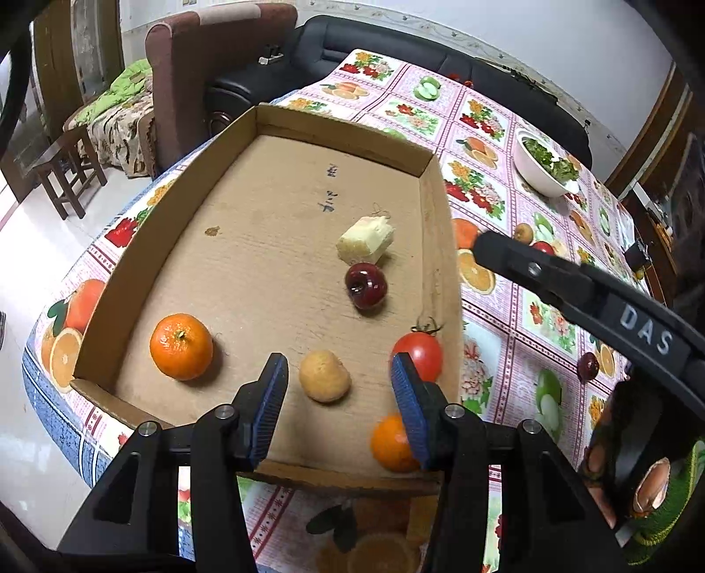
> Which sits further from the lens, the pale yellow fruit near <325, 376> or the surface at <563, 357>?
the surface at <563, 357>
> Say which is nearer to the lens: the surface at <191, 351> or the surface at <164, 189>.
the surface at <191, 351>
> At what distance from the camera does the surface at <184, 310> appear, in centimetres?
approx. 15.3 centimeters
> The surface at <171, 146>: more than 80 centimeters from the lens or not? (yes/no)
yes
